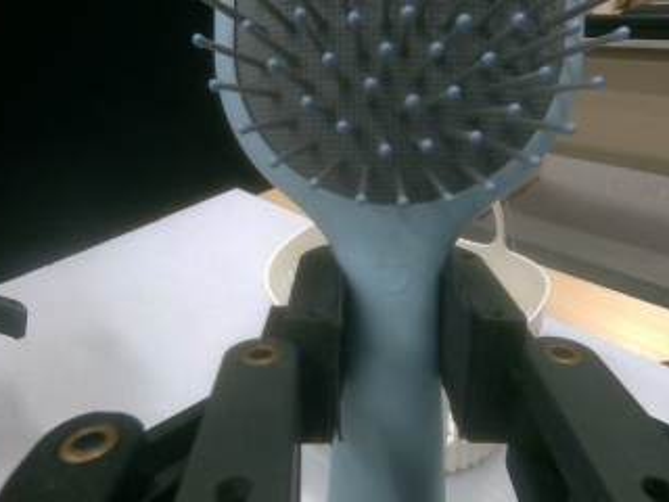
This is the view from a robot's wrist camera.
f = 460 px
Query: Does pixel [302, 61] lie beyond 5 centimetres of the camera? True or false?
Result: true
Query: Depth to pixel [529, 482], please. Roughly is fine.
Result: approximately 7 centimetres
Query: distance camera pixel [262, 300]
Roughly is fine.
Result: approximately 42 centimetres
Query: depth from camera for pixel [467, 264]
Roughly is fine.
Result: approximately 9 centimetres
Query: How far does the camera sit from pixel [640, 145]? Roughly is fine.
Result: approximately 139 centimetres
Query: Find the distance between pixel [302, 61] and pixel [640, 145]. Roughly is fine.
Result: approximately 165 centimetres
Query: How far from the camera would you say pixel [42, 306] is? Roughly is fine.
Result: approximately 44 centimetres
